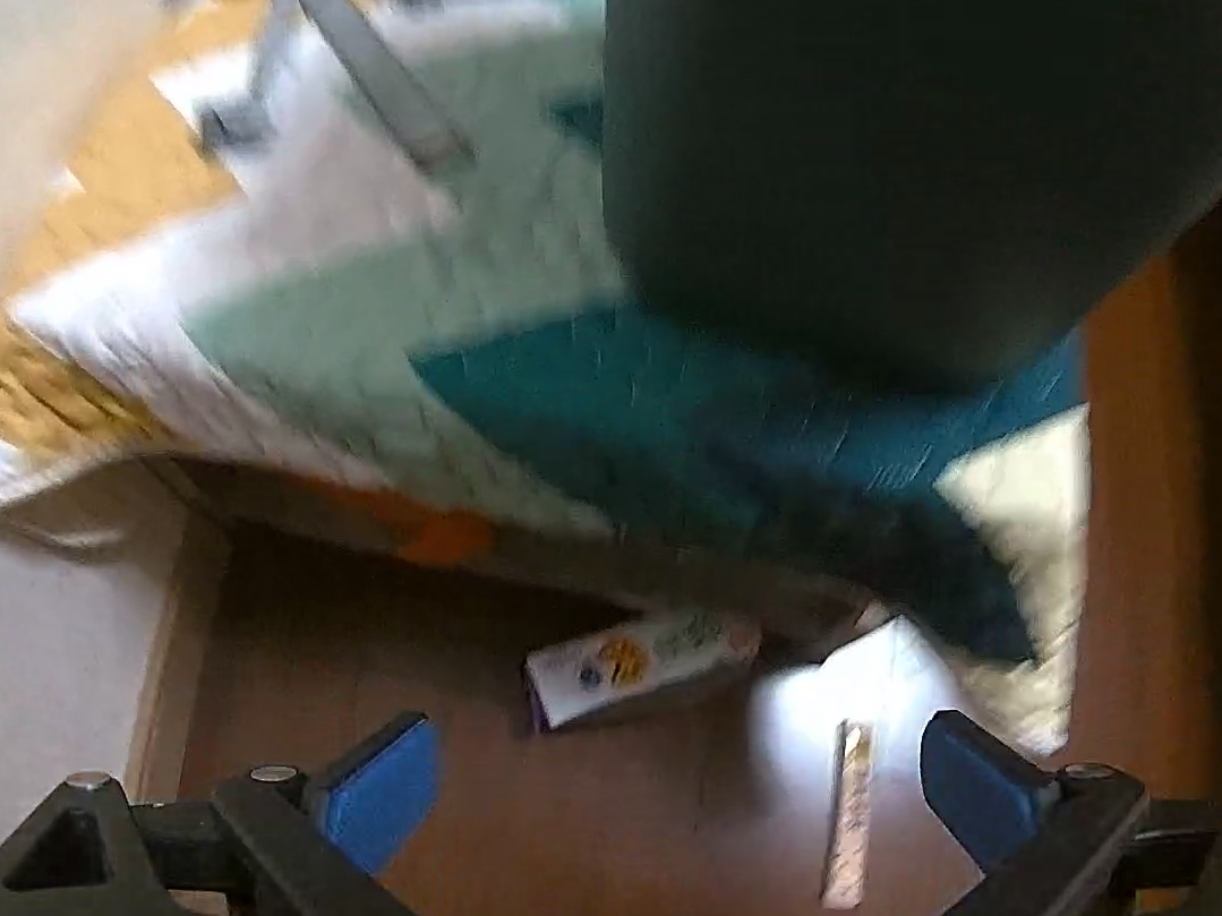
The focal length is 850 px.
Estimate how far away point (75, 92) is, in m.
0.299
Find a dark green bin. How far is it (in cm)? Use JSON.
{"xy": [928, 27], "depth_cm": 18.5}
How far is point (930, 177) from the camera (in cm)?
24.1
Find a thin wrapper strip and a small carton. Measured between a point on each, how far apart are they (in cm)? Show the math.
Thin wrapper strip: pixel (847, 815), depth ≈ 64.9 cm
Small carton: pixel (629, 668), depth ≈ 60.9 cm
Offset in the image plane ≈ 21.7 cm
Depth offset = 64.9 − 60.9 = 4.0 cm
Straight-line distance = √(offset in the image plane² + depth offset²) = √(21.7² + 4.0²) = 22.1 cm
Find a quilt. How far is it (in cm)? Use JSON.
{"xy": [419, 299], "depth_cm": 30.1}
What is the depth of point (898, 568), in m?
0.368
